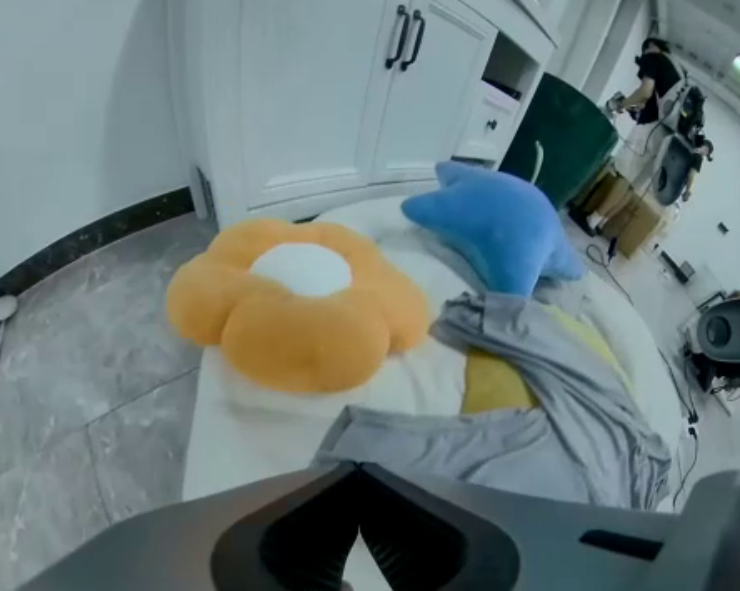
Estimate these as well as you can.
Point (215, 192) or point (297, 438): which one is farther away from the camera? point (215, 192)
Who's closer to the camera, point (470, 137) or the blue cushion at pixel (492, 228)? the blue cushion at pixel (492, 228)
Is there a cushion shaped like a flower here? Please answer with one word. Yes
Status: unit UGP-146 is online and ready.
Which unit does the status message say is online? UGP-146
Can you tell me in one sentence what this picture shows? A gripper reaches over a white padded surface holding plush cushions and a crumpled grey cloth, with cabinets and people in the background.
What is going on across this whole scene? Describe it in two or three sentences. Soft cushions and rumpled fabric lie on a low white surface beside a white cabinet with dark handles, seen from just behind a gripper. The floor on the left is grey tile, and on the right there are people, equipment and cables farther back in the room.
